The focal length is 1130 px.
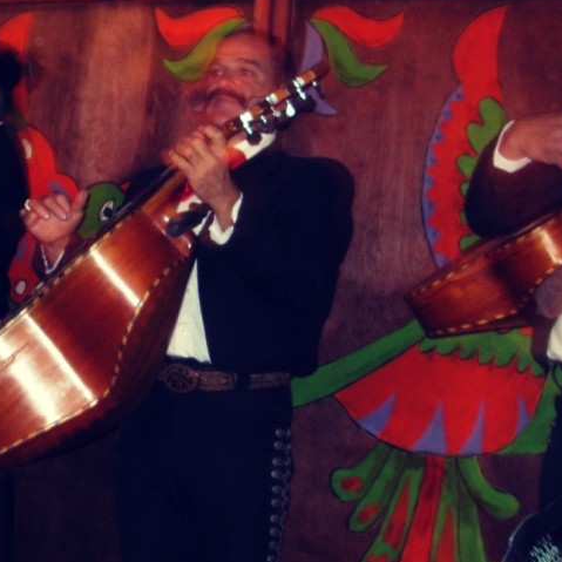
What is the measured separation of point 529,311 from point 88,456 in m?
1.09

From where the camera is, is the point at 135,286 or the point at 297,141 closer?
the point at 135,286

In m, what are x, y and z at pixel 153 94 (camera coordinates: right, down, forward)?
(-0.30, -0.44, 2.63)

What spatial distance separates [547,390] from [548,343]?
17cm

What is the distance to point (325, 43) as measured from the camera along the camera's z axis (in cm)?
252

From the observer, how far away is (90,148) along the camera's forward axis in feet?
8.77

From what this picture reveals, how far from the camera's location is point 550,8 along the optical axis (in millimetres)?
2391

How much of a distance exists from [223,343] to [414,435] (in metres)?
0.51

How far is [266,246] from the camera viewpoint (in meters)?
2.15

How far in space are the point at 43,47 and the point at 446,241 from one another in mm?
1071

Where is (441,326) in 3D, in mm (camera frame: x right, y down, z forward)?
(306, 88, 2208)

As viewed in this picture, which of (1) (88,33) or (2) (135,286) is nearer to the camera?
(2) (135,286)

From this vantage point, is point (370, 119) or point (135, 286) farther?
point (370, 119)

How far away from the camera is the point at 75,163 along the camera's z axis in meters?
2.68

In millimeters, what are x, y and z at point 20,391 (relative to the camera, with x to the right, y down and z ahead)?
(-474, 201, 2015)

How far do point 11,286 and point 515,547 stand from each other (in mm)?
1666

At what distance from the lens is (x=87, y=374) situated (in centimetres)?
204

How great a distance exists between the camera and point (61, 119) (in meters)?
2.70

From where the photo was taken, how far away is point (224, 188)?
6.96ft

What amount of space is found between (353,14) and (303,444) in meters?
0.94

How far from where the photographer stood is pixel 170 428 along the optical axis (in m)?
2.19
